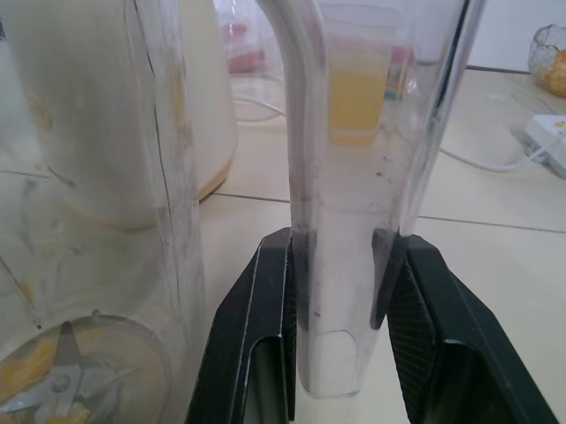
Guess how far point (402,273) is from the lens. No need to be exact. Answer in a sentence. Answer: The range from the camera to point (402,273) is 7 centimetres.
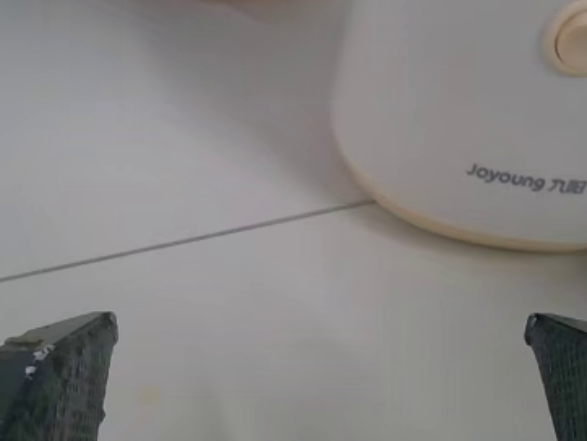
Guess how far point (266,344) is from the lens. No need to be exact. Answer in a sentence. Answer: The range from the camera to point (266,344) is 20 centimetres.
